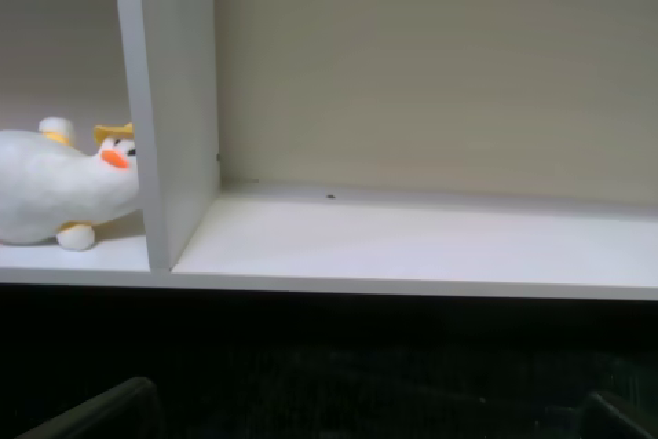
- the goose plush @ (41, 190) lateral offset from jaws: left by 0.217 metres
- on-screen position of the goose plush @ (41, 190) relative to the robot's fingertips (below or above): above
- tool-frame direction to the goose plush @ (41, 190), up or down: down
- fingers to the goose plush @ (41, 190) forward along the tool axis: 0.194 metres
